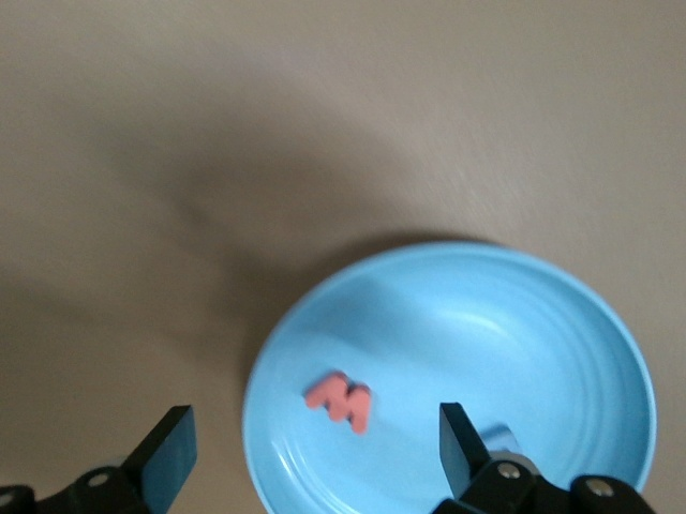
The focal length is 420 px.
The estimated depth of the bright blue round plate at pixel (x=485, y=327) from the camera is 20.6 centimeters.
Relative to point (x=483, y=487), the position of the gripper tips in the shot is higher.
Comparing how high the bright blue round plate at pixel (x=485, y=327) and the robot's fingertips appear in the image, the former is higher.
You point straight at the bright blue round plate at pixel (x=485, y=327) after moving 8.1 centimeters to the right and 2.1 centimeters up.
